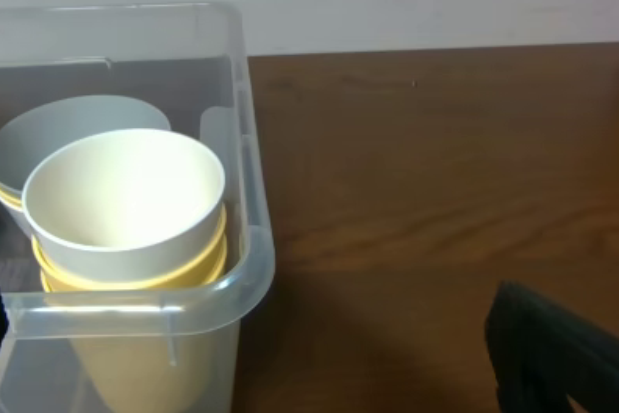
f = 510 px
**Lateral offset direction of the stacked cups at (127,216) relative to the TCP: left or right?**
left

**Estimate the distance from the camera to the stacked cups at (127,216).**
about 22.5 centimeters

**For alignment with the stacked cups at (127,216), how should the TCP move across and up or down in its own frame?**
5.0 centimeters left / 5.6 centimeters down

